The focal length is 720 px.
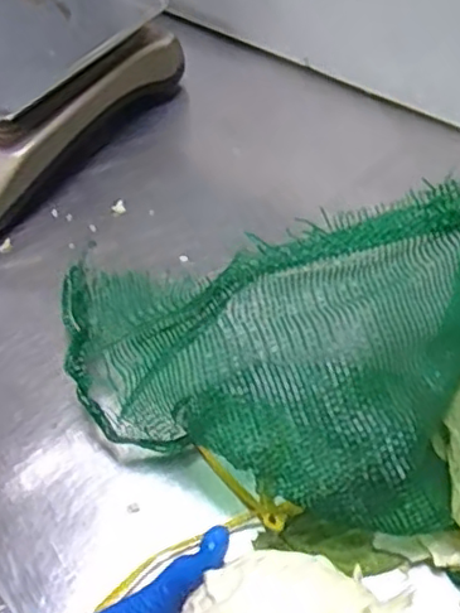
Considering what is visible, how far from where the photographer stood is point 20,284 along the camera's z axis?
71.0 cm

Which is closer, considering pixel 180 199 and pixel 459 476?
pixel 459 476

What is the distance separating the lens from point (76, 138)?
30.35 inches

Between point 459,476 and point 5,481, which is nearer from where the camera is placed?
point 459,476

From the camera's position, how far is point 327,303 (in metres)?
0.551

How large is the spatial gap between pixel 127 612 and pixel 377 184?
551mm

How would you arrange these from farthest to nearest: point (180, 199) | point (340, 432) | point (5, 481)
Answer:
point (180, 199) > point (5, 481) > point (340, 432)

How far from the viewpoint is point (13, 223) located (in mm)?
753

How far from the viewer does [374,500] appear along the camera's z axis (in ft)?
1.632

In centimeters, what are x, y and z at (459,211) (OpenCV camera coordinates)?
(17.1, -7.0, 54.6)

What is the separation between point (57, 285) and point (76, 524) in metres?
0.236

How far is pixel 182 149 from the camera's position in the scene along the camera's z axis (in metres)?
0.825

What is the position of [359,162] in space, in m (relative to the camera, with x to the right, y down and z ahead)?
(0.142, -0.157, 0.800)

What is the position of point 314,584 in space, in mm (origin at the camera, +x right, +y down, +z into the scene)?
(41, 134, 344)

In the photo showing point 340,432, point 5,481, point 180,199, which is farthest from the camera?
point 180,199

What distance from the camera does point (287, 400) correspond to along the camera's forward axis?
0.505 meters

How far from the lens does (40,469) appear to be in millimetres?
594

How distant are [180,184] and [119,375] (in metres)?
0.286

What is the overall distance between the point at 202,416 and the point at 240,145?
1.323 feet

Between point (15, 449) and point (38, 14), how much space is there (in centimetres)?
48.0

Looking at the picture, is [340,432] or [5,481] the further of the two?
[5,481]

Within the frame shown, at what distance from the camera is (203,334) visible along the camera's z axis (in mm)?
552

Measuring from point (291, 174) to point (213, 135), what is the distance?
10.5cm
